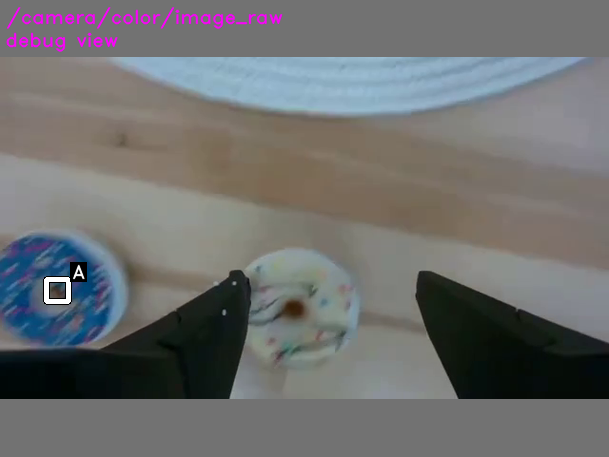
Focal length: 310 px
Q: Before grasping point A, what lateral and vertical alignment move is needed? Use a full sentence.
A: To face point A head-on, the hand should translate 10.3 cm to the left and 0.5 cm down.
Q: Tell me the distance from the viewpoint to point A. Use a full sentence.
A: The z-distance from the camera to point A is 11.4 cm.
